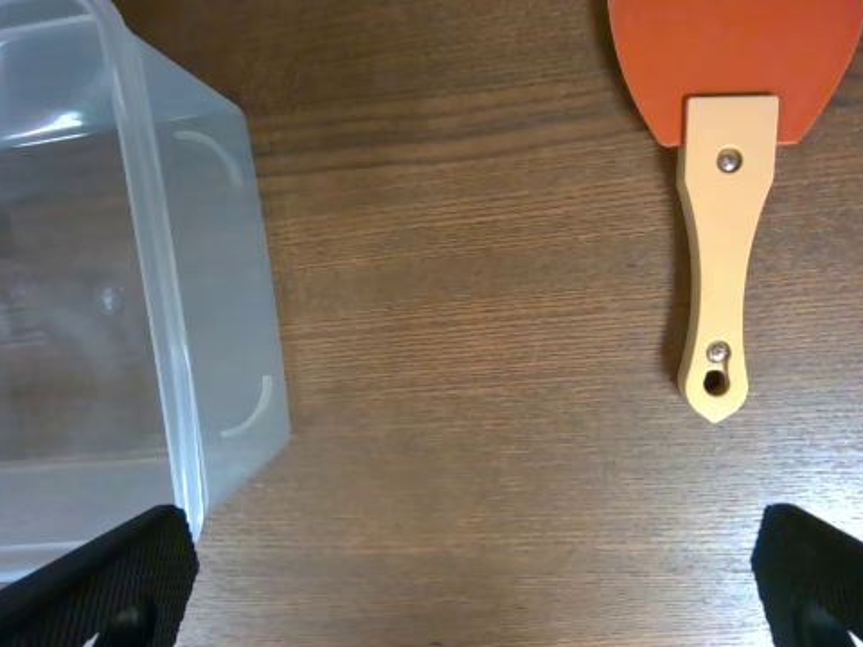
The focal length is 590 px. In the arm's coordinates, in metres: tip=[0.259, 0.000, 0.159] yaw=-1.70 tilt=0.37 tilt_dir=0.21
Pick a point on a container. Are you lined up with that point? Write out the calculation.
Container: pixel (94, 394)
Where the gripper would land: (515, 369)
Error right in the picture ≈ -0.213 m
Error up in the picture ≈ -0.020 m
Picture right, in the arm's axes = (cos(yaw), sin(yaw)) = (cos(-1.70), sin(-1.70)) = (-0.129, -0.992)
Picture up, in the arm's axes = (-sin(yaw), cos(yaw)) = (0.992, -0.129)
Move = error right × picture right + error up × picture up = -0.213 × (-0.129, -0.992) + (-0.020) × (0.992, -0.129) = (0.008, 0.214) m
New position = tip + move = (0.259, 0.000) + (0.008, 0.214) = (0.267, 0.214) m
Distance to move = √(0.008² + 0.214²) = 0.214 m
Lined up (within 0.02 m)? 0.214 ≥ 0.02, so no
